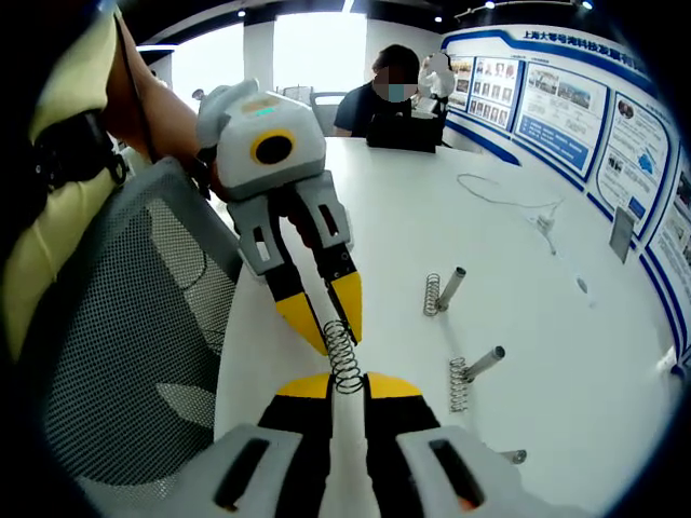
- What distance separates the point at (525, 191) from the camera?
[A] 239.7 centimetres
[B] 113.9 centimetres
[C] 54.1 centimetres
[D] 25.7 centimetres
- C
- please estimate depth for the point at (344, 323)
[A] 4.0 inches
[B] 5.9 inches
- B
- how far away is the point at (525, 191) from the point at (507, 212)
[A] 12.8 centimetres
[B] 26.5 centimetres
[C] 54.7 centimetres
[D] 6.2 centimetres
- B
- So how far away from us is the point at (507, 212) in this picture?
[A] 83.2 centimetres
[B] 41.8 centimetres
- B
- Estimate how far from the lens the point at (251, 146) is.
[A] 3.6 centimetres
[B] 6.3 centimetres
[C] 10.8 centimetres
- C
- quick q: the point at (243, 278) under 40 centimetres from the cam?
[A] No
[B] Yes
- B
